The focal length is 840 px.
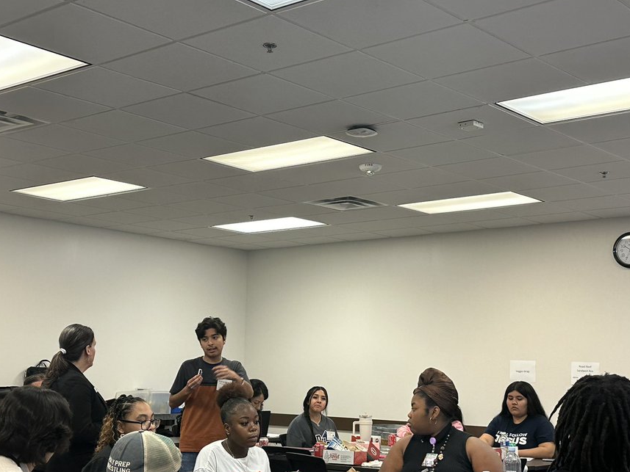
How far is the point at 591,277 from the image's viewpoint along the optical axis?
8.79 m

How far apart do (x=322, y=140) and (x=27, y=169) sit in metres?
2.58

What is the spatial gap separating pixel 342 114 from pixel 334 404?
5918mm

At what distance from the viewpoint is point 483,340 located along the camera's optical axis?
9476mm

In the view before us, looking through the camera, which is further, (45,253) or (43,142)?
(45,253)

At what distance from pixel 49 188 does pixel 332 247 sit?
405 cm

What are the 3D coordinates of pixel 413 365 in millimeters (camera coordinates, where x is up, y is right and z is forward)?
(-1537, 1162, 9965)

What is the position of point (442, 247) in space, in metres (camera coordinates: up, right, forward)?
(-0.13, 1.50, 9.93)

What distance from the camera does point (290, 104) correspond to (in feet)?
17.1

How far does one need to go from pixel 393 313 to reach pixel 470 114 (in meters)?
5.20

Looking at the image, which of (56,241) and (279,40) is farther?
(56,241)

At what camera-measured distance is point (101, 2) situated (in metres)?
3.81

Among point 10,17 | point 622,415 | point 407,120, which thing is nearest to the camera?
point 622,415

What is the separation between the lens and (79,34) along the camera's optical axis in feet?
13.7

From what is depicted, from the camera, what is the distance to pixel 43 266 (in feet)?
31.1

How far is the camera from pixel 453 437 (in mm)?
4156

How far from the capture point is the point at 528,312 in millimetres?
9190

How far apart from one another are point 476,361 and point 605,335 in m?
1.46

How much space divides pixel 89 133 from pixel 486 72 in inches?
112

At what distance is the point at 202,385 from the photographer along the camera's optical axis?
5.41m

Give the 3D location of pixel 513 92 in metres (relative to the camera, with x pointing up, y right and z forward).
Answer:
(0.83, 1.14, 4.92)

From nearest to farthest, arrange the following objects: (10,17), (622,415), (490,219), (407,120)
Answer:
(622,415) < (10,17) < (407,120) < (490,219)
